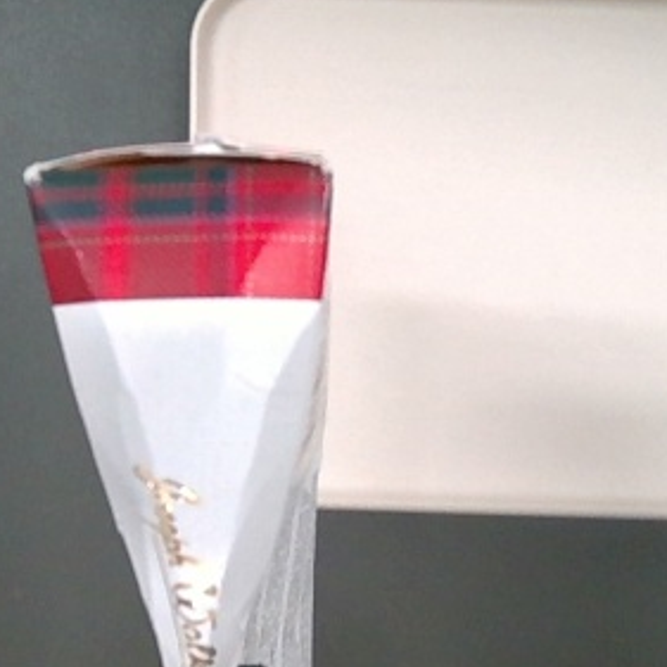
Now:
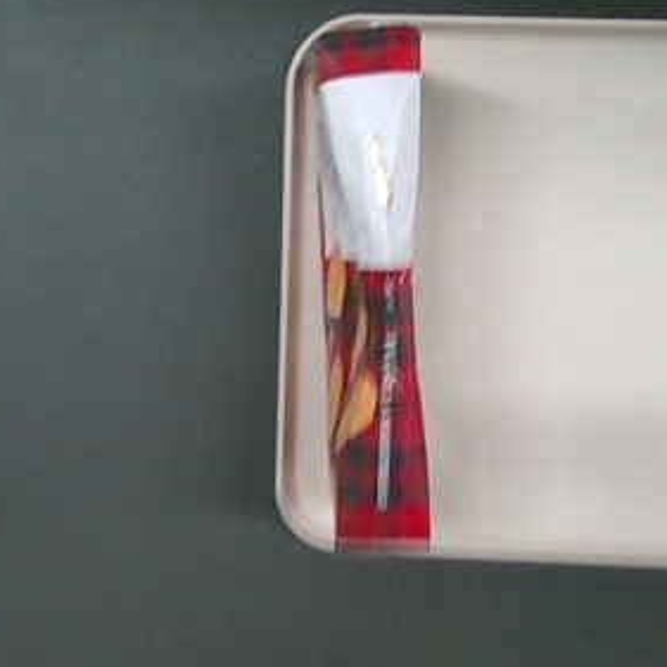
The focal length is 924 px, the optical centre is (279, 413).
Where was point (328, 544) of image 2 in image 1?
hidden
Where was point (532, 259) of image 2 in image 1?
[436, 218]
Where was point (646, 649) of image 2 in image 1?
[549, 596]
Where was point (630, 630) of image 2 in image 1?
[533, 578]
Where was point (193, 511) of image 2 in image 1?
hidden
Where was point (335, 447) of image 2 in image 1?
hidden
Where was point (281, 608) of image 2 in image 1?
hidden
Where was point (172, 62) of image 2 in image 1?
[76, 18]
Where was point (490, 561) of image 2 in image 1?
[398, 514]
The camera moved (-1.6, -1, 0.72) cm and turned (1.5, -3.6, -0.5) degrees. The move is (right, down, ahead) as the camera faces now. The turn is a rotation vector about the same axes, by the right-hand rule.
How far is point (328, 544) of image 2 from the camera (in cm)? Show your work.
In image 1: hidden, so can't triangulate
Estimated depth ≈ 49.0 cm
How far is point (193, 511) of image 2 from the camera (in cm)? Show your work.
In image 1: hidden, so can't triangulate
Estimated depth ≈ 49.9 cm
